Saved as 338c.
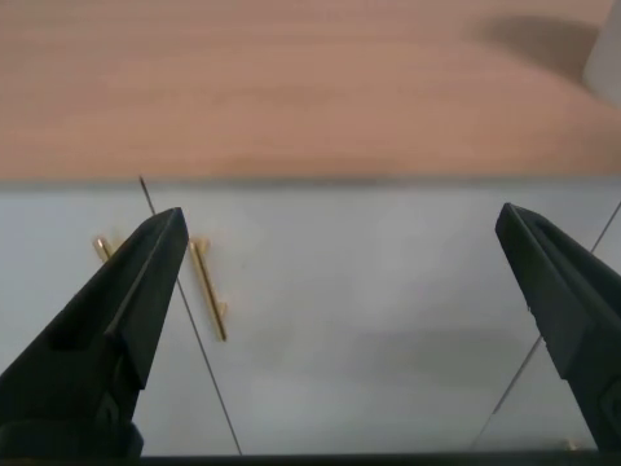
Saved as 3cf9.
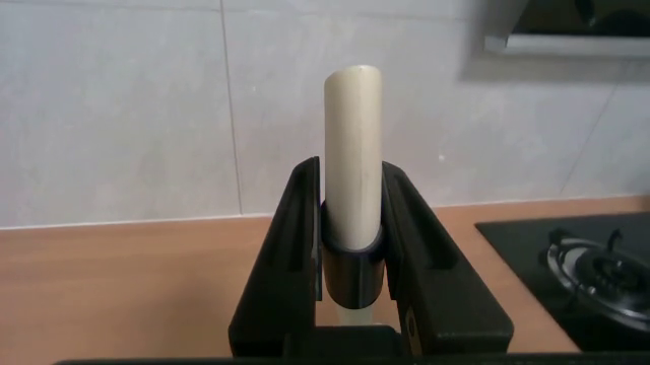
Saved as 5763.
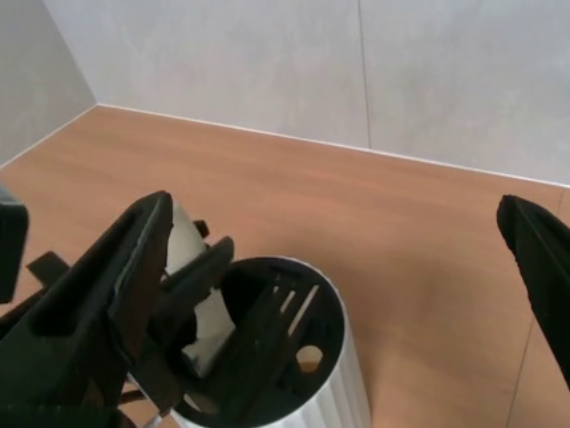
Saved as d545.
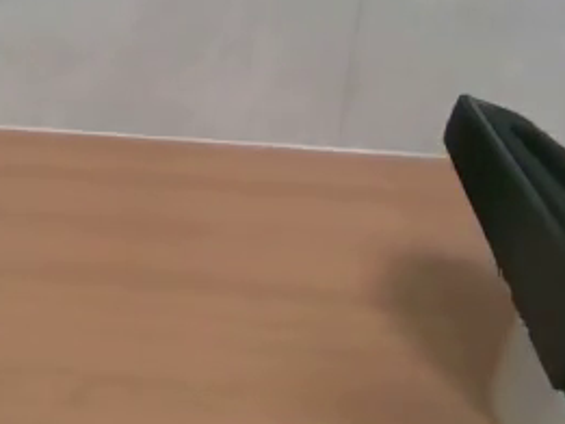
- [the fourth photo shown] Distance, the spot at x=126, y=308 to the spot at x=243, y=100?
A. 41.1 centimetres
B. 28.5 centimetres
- A.
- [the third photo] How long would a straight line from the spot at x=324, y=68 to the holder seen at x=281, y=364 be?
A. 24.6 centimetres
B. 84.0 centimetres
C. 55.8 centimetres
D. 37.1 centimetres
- C.
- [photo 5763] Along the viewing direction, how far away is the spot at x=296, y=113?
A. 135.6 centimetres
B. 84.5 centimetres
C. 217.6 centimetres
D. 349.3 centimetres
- B.
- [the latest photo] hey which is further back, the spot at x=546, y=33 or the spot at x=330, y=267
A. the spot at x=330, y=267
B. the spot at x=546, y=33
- B.
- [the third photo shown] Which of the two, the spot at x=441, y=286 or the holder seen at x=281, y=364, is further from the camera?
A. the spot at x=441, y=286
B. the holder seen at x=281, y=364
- A.
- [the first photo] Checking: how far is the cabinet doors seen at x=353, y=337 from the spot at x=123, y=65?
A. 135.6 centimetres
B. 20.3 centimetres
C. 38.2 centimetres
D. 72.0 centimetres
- C.
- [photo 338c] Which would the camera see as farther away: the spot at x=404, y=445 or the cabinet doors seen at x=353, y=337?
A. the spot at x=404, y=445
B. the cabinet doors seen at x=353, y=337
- A.
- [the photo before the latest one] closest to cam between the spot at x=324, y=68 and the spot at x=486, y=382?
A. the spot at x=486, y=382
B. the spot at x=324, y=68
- A.
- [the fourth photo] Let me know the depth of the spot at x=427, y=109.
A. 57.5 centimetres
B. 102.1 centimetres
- B.
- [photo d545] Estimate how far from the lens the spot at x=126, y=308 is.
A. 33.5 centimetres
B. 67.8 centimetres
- B.
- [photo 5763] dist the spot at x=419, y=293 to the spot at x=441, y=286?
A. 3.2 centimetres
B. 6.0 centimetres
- A.
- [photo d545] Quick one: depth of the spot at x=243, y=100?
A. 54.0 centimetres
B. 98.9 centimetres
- B.
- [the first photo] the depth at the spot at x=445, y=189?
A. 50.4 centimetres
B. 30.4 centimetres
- B.
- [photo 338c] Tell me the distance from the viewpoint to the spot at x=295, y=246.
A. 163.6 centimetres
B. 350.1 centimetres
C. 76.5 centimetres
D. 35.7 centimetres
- D.
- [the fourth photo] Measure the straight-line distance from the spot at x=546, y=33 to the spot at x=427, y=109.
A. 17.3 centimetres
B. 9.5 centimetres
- A.
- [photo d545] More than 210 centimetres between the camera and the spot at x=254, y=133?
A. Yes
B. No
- B.
